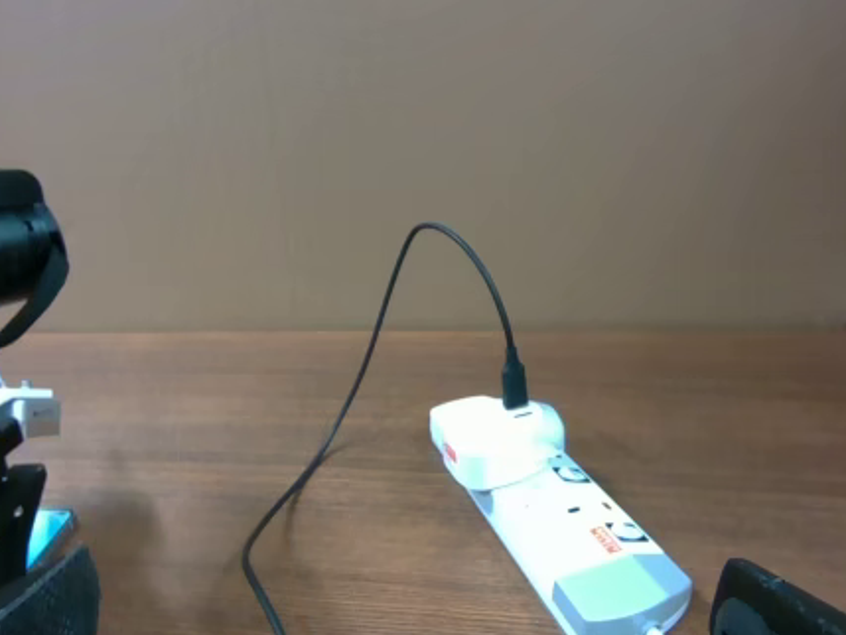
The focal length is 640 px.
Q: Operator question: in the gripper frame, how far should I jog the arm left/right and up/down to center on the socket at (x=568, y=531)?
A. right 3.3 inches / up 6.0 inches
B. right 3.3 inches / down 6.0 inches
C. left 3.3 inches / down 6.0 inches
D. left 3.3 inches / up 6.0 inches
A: B.
